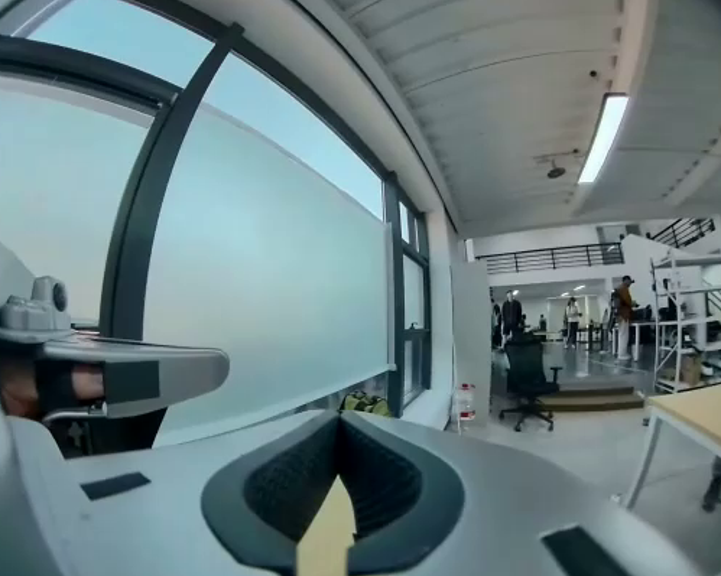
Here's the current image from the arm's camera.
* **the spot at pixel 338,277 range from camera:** 49.5 inches.
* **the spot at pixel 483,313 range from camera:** 86.0 inches.
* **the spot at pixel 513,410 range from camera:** 81.3 inches.
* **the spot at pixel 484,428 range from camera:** 75.1 inches.
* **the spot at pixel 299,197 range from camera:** 41.3 inches.
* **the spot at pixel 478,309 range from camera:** 87.3 inches.
